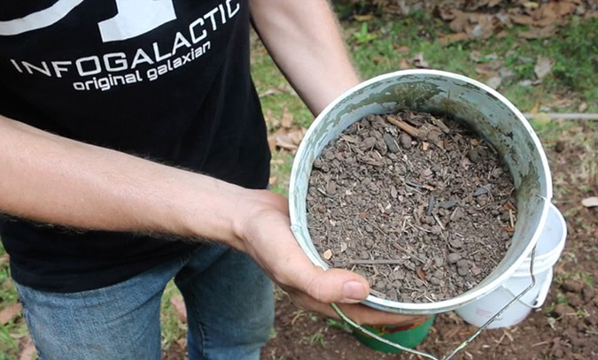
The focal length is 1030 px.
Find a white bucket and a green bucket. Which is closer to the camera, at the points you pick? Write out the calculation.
White bucket: pixel (461, 108), depth ≈ 118.1 cm
Green bucket: pixel (395, 335), depth ≈ 176.0 cm
Depths: 118.1 < 176.0
Closer to the camera: white bucket
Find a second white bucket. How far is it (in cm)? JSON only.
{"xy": [522, 280], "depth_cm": 173.2}
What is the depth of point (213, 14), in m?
1.193
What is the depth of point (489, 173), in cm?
117.4
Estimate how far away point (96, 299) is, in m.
1.269
